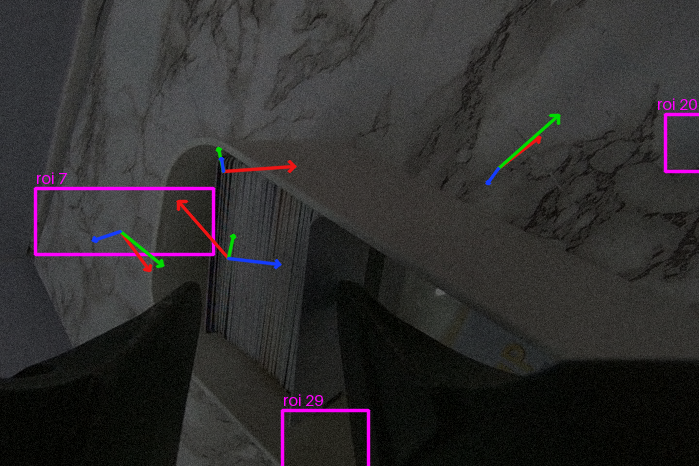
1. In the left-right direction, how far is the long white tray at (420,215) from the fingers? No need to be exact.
right: 5 centimetres
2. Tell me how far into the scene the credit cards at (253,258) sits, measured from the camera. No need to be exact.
about 16 centimetres
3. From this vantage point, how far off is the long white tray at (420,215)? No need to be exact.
about 13 centimetres
